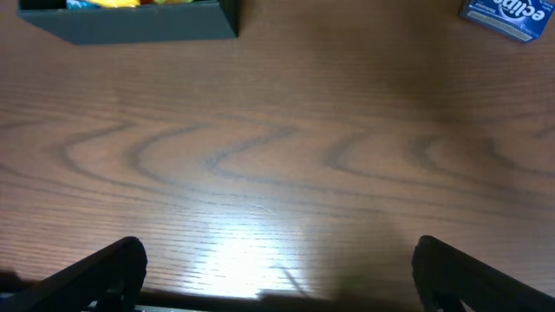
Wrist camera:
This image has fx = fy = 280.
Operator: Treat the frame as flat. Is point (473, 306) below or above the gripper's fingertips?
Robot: below
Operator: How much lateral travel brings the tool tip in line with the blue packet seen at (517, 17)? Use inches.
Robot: 9.6in right
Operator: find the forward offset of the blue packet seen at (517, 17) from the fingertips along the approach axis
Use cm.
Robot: 24.6cm
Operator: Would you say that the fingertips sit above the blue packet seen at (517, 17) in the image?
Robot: no
